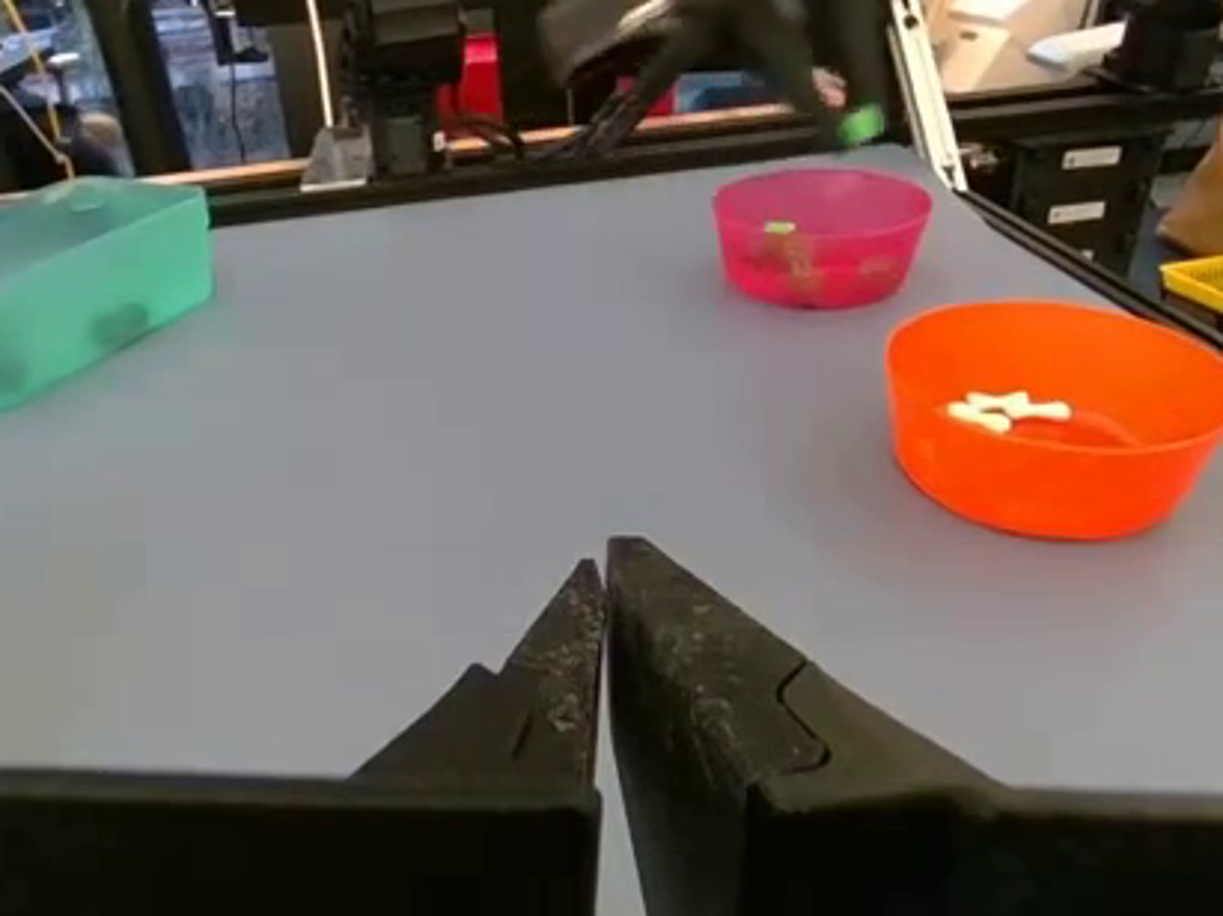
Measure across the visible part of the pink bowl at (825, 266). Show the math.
Real size ≈ 10.2 cm
Opposite edges: (721, 239), (920, 239)
Size in pixels = 920 − 721 = 199 px
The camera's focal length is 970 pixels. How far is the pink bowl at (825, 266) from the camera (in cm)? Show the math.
Depth = focal length × real size / size in pixels = 970 × 10.2 / 199 = 49.7 cm
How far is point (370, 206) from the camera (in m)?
0.735
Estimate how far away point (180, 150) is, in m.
2.263
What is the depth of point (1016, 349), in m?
0.407
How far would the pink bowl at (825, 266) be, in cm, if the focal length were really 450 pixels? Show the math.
Depth = focal length × real size / size in pixels = 450 × 10.2 / 199 = 23.1 cm
